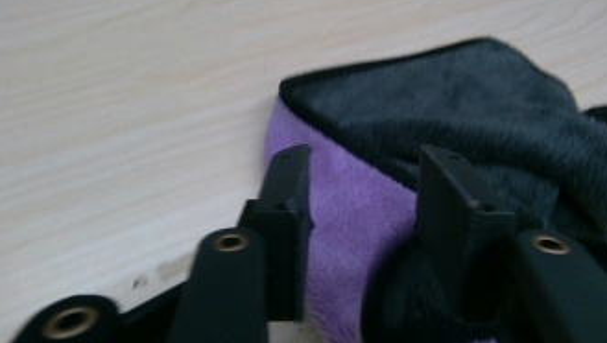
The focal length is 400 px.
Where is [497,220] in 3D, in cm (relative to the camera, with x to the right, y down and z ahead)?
(3.5, 0.9, 7.1)

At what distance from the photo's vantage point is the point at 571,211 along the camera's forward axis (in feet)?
0.631

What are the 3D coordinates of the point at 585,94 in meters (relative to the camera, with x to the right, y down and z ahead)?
(0.216, -0.059, 0.289)

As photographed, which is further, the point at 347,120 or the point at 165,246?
the point at 347,120

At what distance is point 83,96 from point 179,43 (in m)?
0.075

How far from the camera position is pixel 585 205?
190 millimetres

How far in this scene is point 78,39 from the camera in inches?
11.21

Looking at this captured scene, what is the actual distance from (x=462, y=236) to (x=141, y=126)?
0.214 m

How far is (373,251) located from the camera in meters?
0.167

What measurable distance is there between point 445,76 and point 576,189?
12.5 centimetres

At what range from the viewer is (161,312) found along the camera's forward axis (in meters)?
0.067

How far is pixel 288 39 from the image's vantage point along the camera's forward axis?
0.989 feet

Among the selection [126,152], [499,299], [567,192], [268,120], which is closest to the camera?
[499,299]

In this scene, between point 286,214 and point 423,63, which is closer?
point 286,214

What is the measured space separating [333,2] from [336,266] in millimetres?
248

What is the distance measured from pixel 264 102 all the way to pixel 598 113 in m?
0.236

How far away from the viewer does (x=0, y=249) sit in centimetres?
19.8

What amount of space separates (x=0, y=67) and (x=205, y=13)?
0.138 meters

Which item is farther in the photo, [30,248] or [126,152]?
[126,152]

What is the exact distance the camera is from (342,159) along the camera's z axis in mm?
197

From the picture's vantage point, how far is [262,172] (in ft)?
0.757

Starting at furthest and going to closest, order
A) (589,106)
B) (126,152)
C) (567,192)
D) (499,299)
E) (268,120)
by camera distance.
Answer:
(589,106)
(268,120)
(126,152)
(567,192)
(499,299)

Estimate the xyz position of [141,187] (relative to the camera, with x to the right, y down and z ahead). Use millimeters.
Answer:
(-86, 8, 220)
